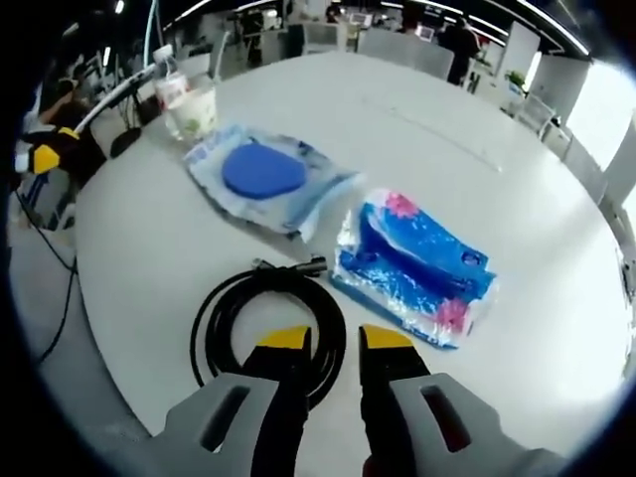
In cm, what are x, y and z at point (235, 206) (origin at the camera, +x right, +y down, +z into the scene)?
(-9.1, -2.6, 18.9)

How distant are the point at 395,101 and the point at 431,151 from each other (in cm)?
18.3

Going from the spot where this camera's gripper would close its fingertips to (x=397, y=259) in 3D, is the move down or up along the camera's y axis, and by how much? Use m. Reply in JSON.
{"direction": "up", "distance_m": 0.034}

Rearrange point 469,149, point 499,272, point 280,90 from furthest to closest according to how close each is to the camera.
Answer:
point 280,90 > point 469,149 > point 499,272

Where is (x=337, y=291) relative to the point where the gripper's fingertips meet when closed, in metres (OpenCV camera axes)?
(-0.004, -0.009, 0.034)

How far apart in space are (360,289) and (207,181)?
0.200 metres

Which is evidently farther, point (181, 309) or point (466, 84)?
point (466, 84)

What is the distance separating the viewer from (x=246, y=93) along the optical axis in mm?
376

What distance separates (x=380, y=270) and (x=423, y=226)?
70 mm

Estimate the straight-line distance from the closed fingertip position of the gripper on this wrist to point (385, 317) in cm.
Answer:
4.2

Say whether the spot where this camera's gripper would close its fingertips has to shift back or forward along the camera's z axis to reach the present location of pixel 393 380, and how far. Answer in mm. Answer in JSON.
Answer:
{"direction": "back", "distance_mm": 72}

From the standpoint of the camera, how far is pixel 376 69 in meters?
0.544

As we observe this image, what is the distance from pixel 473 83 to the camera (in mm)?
1665

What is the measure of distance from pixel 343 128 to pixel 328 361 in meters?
0.293

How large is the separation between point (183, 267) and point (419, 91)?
0.632 meters

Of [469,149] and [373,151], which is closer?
[373,151]

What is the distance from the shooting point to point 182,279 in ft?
0.511

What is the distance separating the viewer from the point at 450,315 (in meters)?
0.144

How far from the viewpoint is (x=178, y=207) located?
0.199 m

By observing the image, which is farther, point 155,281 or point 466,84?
point 466,84

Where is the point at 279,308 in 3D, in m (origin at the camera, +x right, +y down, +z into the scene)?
(-0.037, 0.058, 0.151)

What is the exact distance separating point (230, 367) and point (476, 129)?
1.914 ft

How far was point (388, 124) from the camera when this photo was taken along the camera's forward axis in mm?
306

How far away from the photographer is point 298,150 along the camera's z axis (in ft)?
0.807

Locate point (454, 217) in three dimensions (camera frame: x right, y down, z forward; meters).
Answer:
(0.143, -0.017, 0.207)

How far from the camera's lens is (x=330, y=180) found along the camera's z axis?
209 millimetres

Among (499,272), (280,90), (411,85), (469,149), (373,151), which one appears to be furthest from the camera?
(411,85)
